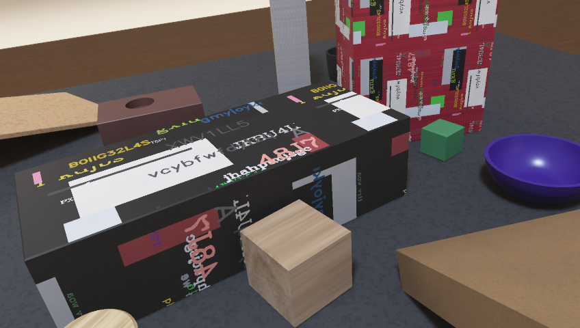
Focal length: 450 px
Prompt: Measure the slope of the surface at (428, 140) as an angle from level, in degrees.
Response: 90

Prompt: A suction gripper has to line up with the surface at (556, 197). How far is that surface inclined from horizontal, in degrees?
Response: 63

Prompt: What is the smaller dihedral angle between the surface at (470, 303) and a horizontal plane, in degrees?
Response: 90

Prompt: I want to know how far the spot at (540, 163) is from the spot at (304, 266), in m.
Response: 0.243

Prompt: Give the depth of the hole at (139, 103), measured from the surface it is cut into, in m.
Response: 0.007

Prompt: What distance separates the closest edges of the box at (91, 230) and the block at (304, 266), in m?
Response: 0.008

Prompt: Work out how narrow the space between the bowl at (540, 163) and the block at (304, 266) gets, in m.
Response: 0.139

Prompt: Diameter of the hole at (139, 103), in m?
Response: 0.025

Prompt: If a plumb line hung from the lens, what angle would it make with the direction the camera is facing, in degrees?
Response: 60

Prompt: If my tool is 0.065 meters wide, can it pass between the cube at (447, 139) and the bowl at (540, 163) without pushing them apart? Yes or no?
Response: no

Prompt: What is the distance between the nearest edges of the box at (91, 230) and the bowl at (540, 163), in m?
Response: 0.059

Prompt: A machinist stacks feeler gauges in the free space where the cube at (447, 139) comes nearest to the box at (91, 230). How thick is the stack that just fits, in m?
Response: 0.059

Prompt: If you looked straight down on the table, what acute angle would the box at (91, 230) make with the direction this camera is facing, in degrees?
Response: 62

